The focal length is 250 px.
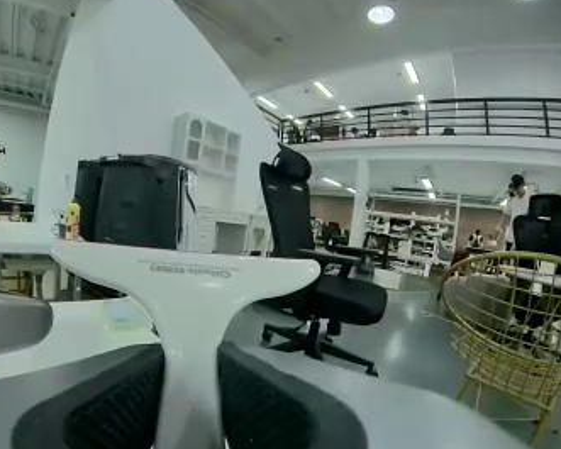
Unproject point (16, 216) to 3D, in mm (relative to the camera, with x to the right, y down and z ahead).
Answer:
(-2055, -57, 1321)

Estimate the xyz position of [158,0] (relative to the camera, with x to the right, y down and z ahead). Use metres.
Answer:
(-1.330, -2.906, 2.366)

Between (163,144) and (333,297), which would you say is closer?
(333,297)

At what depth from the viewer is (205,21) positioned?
18.646 ft

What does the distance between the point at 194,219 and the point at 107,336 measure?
1539mm

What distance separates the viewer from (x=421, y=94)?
6.240 metres

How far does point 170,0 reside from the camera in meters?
2.551

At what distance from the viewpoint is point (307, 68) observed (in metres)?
6.395

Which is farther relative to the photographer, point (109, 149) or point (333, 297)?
point (109, 149)

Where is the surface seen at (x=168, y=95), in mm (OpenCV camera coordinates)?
(-1268, -1584, 2673)

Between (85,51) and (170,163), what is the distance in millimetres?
1146

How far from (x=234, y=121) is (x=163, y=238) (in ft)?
8.963

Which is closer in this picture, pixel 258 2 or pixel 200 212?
pixel 200 212

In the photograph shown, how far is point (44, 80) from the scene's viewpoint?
7.875 ft

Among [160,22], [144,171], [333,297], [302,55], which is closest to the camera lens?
[333,297]

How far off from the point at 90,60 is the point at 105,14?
0.433 meters

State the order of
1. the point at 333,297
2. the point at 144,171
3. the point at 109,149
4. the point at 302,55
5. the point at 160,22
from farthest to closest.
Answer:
the point at 302,55 → the point at 160,22 → the point at 109,149 → the point at 144,171 → the point at 333,297

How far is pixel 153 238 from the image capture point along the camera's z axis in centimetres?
148.7

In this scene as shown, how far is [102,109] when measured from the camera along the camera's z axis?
193.0 cm

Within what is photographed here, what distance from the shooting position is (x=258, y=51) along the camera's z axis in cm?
709.5

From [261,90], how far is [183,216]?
6.802 meters

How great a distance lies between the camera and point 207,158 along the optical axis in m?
3.164

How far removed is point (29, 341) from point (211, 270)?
0.099 metres
